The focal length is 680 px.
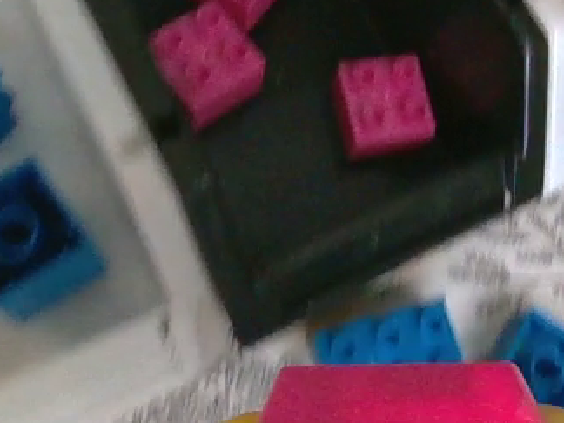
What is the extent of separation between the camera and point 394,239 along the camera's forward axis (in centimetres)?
21.9

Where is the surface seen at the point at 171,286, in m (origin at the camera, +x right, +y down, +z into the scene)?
(-0.029, 0.020, 0.189)

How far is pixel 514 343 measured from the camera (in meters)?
0.228

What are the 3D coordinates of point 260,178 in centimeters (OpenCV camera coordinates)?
(-0.7, -1.2, 25.6)

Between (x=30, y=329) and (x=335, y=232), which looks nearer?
(x=335, y=232)

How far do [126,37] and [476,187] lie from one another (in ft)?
0.389

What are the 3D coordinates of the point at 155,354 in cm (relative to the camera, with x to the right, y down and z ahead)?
(-3.5, 4.0, 20.1)

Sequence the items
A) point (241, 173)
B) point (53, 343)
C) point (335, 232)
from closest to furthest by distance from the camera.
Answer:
point (335, 232), point (53, 343), point (241, 173)

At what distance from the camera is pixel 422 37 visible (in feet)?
0.815

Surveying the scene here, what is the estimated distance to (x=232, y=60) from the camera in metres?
0.244

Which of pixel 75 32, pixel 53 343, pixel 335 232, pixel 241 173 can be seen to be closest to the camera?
pixel 75 32

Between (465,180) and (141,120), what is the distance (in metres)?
0.106

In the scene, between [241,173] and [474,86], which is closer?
[474,86]

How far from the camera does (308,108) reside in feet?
0.872

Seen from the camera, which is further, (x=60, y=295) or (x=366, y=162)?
(x=366, y=162)

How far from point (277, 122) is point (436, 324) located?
0.097m

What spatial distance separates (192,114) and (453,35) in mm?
95

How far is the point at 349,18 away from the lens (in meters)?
0.278

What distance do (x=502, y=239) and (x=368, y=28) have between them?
0.102m

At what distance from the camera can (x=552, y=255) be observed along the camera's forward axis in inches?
10.32

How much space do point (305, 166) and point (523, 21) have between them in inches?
3.83

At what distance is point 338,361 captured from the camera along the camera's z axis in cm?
22.3

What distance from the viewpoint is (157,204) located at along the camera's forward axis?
0.572ft
